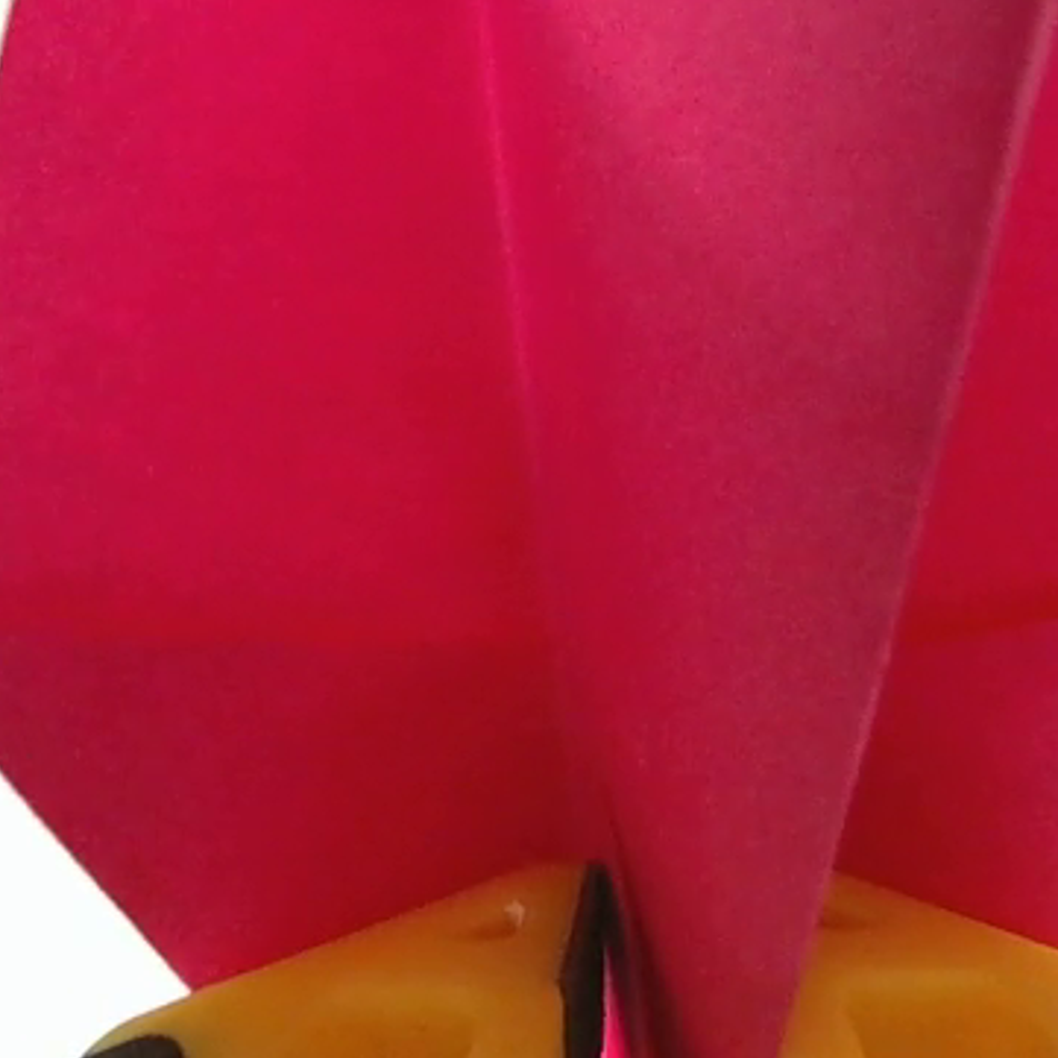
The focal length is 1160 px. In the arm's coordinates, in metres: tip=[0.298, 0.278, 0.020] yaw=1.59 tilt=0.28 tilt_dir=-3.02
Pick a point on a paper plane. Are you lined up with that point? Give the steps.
Paper plane: at (578, 361)
Where the gripper would land: (660, 917)
Error right in the image: about -0.003 m
Error up in the image: about 0.046 m
Image right, in the arm's axes = (cos(yaw), sin(yaw)) = (cos(1.59), sin(1.59)) = (-0.019, 1.000)
Image up, in the arm's axes = (-sin(yaw), cos(yaw)) = (-1.000, -0.019)
Move = error right * image right + error up * image up = -0.003 * (-0.019, 1.000) + 0.046 * (-1.000, -0.019) = (-0.046, -0.004) m
Target = tip + move = (0.298, 0.278) + (-0.046, -0.004) = (0.252, 0.274) m
Distance to move = sqrt((-0.046)^2 + (-0.004)^2) = 0.046 m
Lined up (within 0.02 m)? 0.046 >= 0.02, so no
